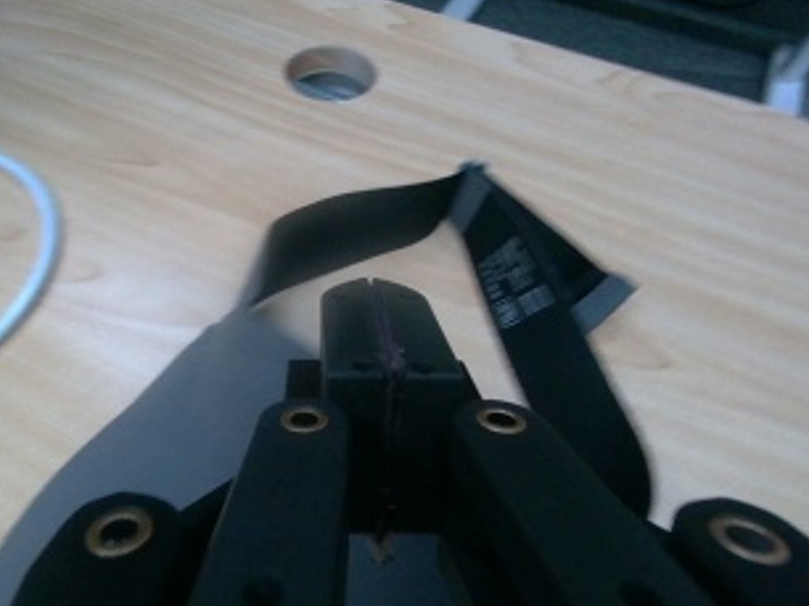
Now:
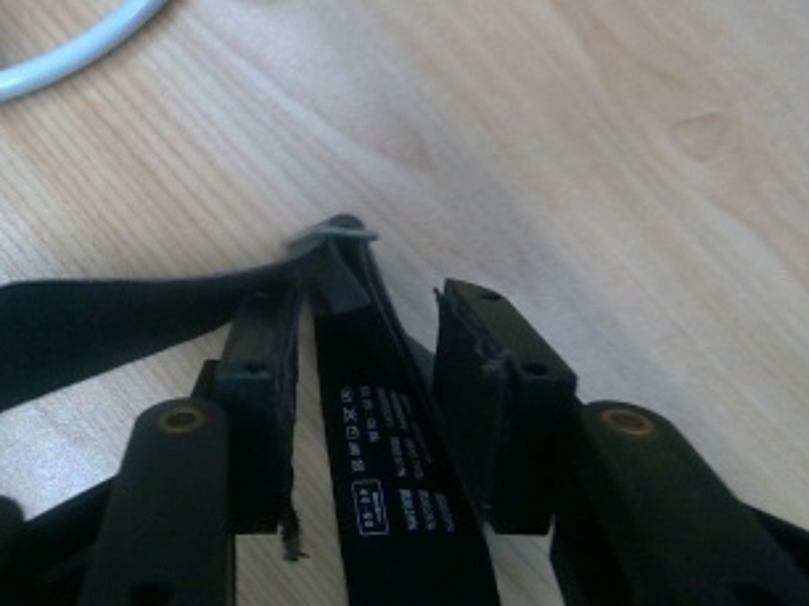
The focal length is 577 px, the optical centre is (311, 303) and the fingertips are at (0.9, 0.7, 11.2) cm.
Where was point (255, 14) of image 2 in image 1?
[89, 284]
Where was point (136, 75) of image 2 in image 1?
[31, 335]
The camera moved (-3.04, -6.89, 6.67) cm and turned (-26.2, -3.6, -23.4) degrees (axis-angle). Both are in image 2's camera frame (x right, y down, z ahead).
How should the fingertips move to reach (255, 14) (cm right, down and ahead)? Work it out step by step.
Match in image 1: (89, 284)
Lens distortion: small
Corrected for the turn = (89, 284) rotated by (26.2, 3.6, 23.4) degrees = (184, -92)
Parallax in y = -92 - 14 = -106 px
Pixels from centre = -92 - 303 = -395 px
Depth = (focal length · move down - pixels from centre · move ahead) / parallax = (577 · (-6.89) - (-395) · 6.67) / (-106) = (-3975.53 - (-2634.65)) / (-106) = -1340.88 / (-106) = 12.6 cm
Right of the camera = (x - centre x) · depth / focal length = (255 - 311) · 12.6 / 577 = -1.2 cm
Down from the camera = (y - centre y) · depth / focal length = (14 - 303) · 12.6 / 577 = -6.3 cm
From the fingertips = (right, down, depth) - fingertips = (-1.2, -6.3, 12.6) - (0.9, 0.7, 11.2) = (-2.1, -7.0, 1.4) cm
Between the fingers? no
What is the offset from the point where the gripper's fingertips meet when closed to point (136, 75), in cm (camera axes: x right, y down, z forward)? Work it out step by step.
Match in image 1: (31, 335)
Lens distortion: small
Corrected for the turn = (31, 335) rotated by (26.2, 3.6, 23.4) degrees = (110, -56)
Parallax in y = -56 - 75 = -131 px
Pixels from centre = -56 - 303 = -359 px
Depth = (focal length · move down - pixels from centre · move ahead) / parallax = (577 · (-6.89) - (-359) · 6.67) / (-131) = (-3975.53 - (-2394.53)) / (-131) = -1581 / (-131) = 12.1 cm
Right of the camera = (x - centre x) · depth / focal length = (136 - 311) · 12.1 / 577 = -3.7 cm
Down from the camera = (y - centre y) · depth / focal length = (75 - 303) · 12.1 / 577 = -4.8 cm
From the fingertips = (right, down, depth) - fingertips = (-3.7, -4.8, 12.1) - (0.9, 0.7, 11.2) = (-4.6, -5.5, 0.9) cm
Between the fingers? no
